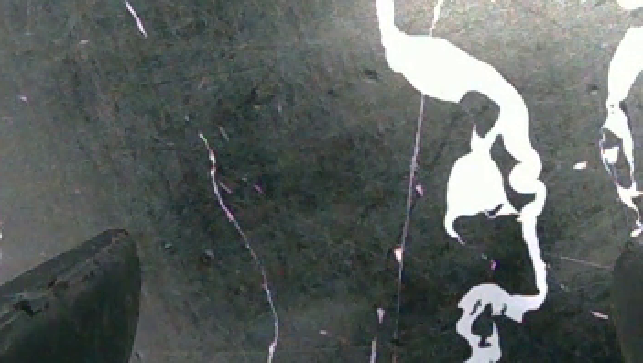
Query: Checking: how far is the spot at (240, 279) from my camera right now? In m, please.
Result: The depth is 0.173 metres.
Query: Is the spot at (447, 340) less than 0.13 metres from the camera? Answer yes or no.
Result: No.
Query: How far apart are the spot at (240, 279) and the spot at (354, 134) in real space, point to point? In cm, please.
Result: roughly 4.0 centimetres
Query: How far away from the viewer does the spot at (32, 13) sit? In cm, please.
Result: Its depth is about 15.5 centimetres.
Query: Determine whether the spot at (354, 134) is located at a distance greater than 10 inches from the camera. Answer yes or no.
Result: No.
